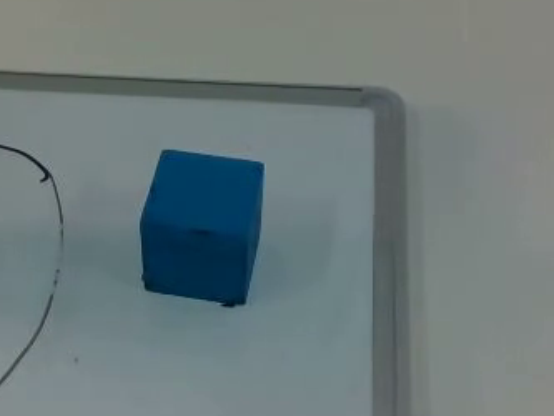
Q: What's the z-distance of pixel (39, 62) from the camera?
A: 61.7 centimetres
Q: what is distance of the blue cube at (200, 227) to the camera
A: 44.5 centimetres
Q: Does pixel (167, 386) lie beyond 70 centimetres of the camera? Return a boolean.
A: False
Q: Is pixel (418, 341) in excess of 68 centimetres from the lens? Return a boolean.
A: False
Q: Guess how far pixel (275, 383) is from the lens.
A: 44.7 centimetres
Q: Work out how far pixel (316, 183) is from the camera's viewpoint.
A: 54.4 centimetres
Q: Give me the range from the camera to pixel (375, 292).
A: 49.0 centimetres
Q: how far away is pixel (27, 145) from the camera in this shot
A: 55.8 centimetres
